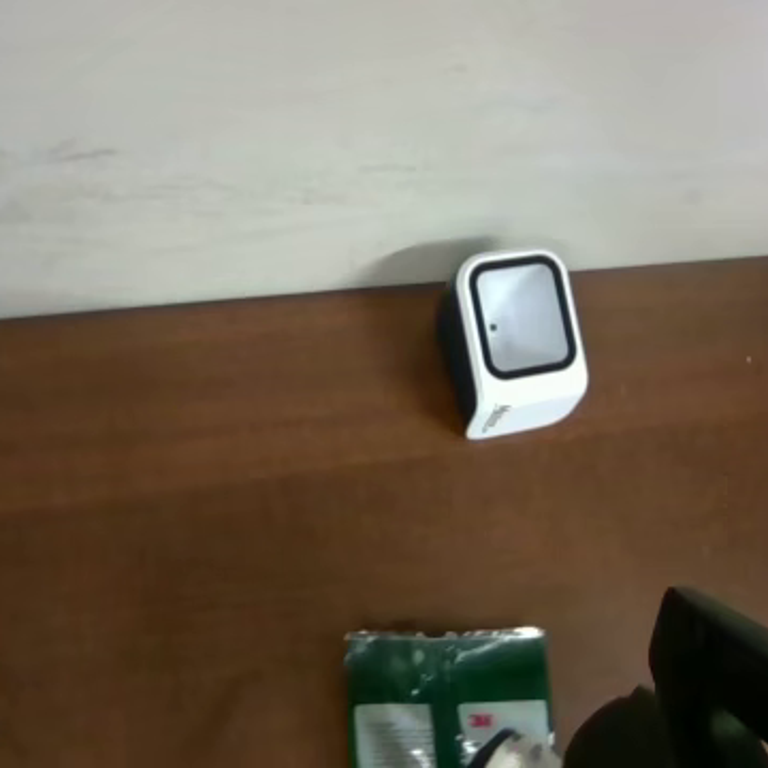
Input: What planar move lines the claw up with the green packet, no forward motion, in centimeters?
Output: 9.0 to the right and 31.2 down
